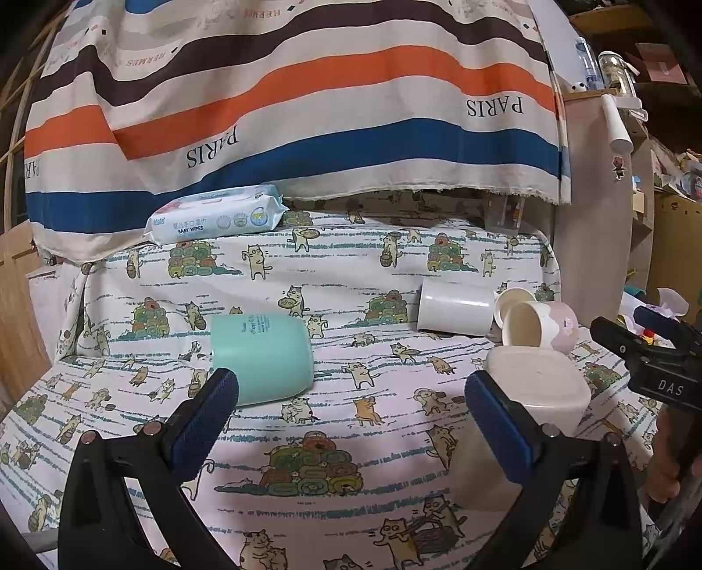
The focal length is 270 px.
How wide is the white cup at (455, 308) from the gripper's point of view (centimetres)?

7.5 centimetres or so.

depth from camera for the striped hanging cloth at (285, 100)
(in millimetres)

About 341 millimetres.

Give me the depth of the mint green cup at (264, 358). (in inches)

Close to 8.5 inches.

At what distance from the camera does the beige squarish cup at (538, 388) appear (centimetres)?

10.9 centimetres.

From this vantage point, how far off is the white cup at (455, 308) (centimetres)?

Somewhere near 36.4 centimetres.

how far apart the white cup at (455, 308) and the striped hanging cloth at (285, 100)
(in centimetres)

Roughly 41.5 centimetres in a straight line.

